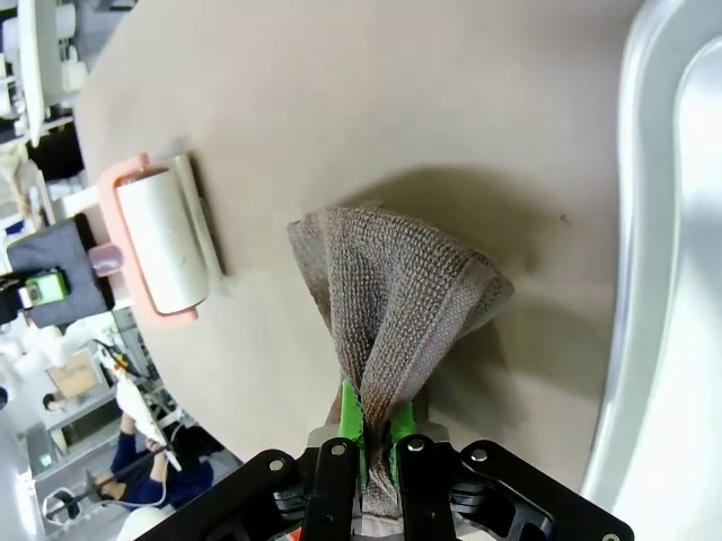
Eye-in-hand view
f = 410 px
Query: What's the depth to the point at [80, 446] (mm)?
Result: 4340 mm.
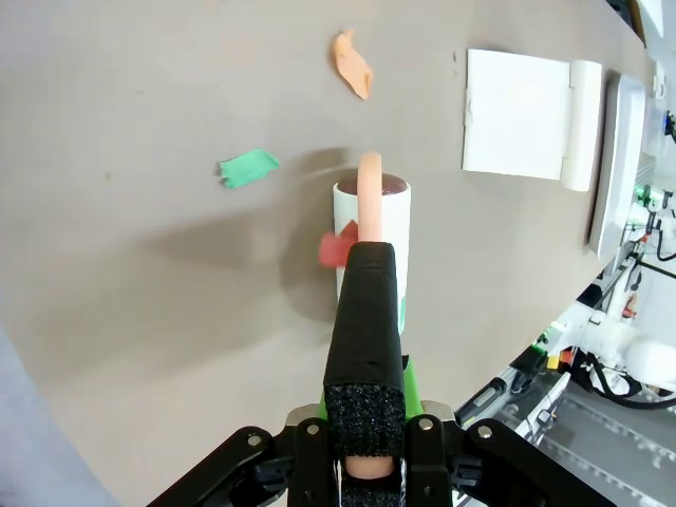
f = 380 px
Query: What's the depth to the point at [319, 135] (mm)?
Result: 215 mm.
